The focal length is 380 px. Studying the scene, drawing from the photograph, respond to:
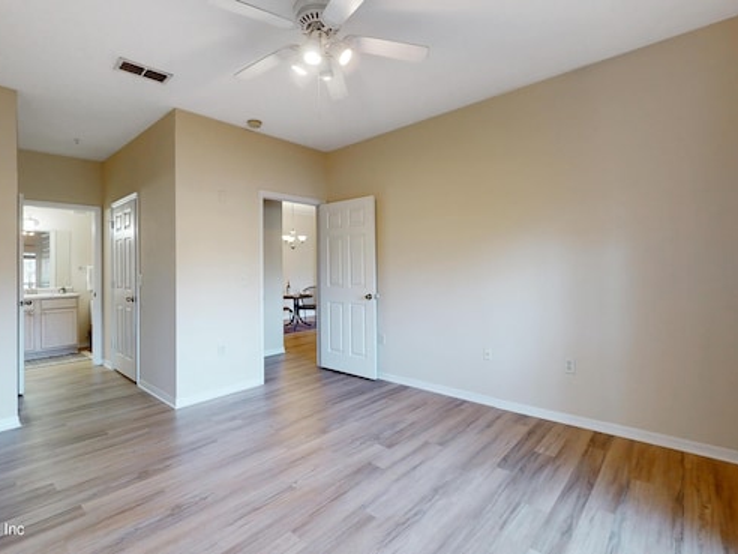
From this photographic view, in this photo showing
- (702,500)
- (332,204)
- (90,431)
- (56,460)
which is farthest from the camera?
(332,204)

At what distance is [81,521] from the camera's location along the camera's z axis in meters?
1.88

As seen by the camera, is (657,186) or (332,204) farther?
(332,204)

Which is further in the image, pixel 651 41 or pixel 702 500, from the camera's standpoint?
pixel 651 41

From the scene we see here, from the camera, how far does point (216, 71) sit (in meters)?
2.86

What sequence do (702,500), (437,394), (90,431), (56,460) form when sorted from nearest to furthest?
(702,500) → (56,460) → (90,431) → (437,394)

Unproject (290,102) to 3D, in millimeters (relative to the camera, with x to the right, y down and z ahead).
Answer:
(-717, -1582, 3428)

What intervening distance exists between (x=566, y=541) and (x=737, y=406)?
1.60m

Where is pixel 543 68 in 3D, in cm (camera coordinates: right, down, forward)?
(134, -161, 294)

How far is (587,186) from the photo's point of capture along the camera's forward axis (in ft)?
9.68

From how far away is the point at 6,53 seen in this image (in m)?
2.54

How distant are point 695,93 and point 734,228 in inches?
36.3

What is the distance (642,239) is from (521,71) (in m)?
1.56

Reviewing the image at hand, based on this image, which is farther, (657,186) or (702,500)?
(657,186)

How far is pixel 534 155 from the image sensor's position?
10.5 feet

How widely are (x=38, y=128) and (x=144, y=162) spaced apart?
1.06 m

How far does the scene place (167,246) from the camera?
360cm

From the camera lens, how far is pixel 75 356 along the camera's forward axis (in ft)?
17.7

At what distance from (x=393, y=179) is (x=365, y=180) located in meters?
0.43

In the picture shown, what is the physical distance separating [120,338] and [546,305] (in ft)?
15.6

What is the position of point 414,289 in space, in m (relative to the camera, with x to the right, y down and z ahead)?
(0.49, 0.13, 4.04)

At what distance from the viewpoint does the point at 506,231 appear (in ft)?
11.0

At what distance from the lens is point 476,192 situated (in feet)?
11.7
